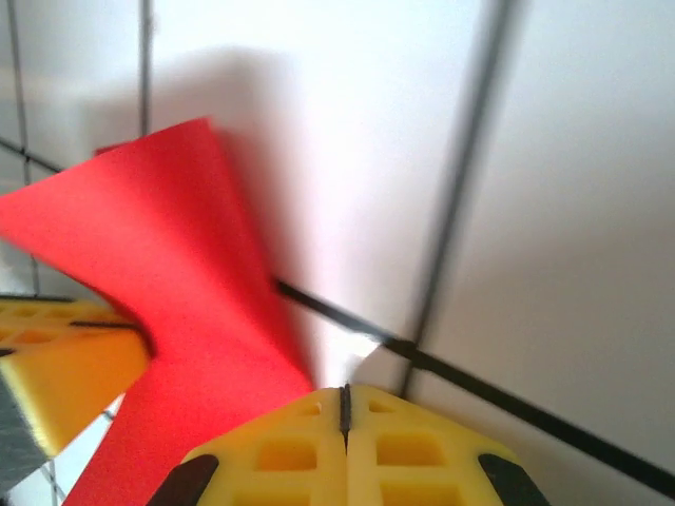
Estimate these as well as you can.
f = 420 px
Which one is more in the foreground, the spot at pixel column 119, row 63 or the spot at pixel column 317, row 351?
=> The spot at pixel column 317, row 351
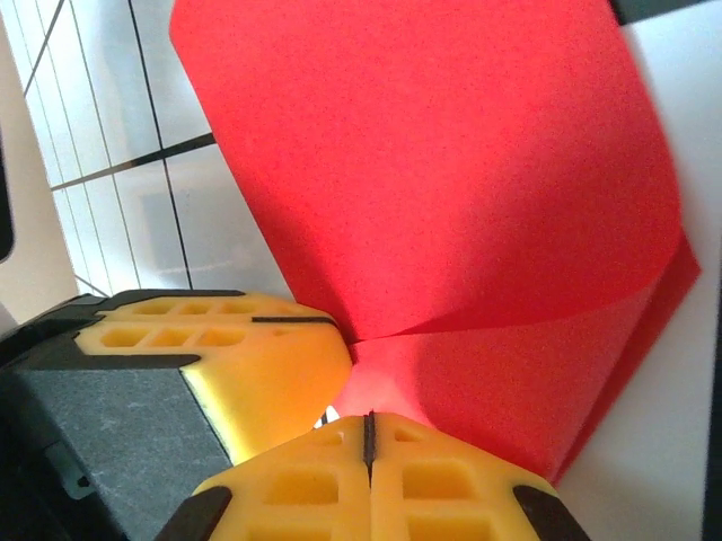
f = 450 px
Which one is more in the foreground, the spot at pixel column 54, row 77 or the sheet @ column 451, row 180?
=> The sheet @ column 451, row 180
